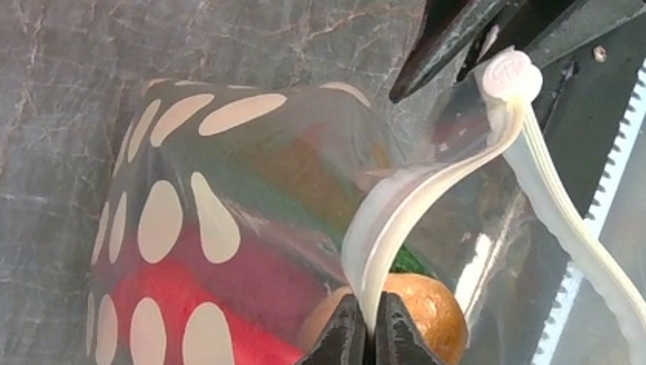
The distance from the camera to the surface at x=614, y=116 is 45.0 cm.
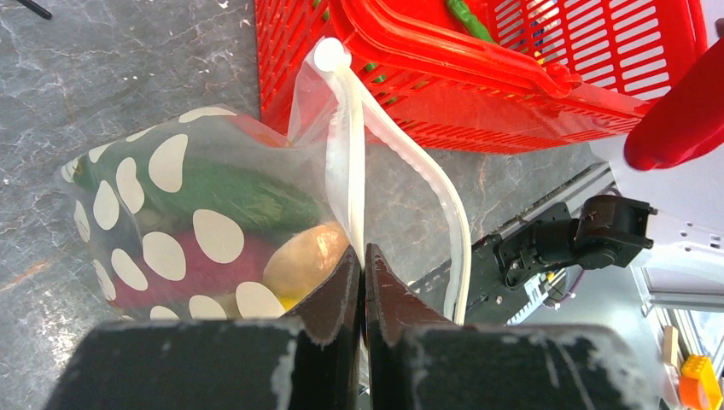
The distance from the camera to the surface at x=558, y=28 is 49.6 cm.
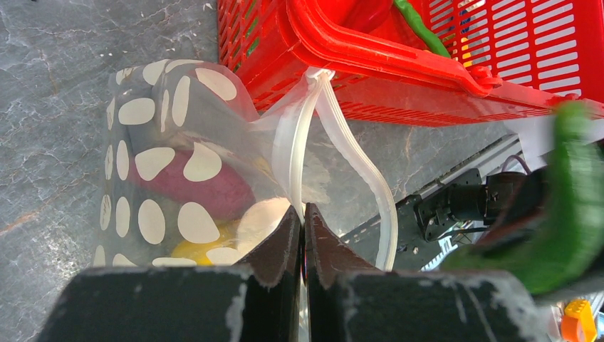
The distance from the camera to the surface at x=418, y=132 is 53.1 cm.
